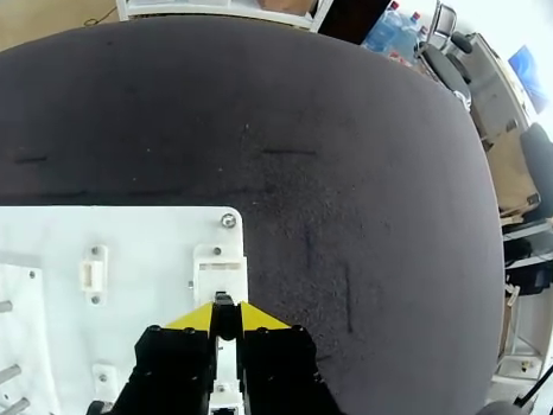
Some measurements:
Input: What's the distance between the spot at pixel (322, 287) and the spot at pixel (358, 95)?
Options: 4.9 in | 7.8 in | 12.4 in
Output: 7.8 in
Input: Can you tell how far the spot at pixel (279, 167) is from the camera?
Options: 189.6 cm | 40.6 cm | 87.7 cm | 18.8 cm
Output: 18.8 cm
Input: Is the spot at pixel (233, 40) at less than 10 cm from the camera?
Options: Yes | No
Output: No
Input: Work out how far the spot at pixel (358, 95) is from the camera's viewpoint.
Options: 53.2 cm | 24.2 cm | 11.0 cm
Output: 24.2 cm
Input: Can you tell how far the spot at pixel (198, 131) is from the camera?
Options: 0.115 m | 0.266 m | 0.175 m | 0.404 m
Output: 0.175 m
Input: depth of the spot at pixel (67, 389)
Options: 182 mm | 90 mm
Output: 90 mm
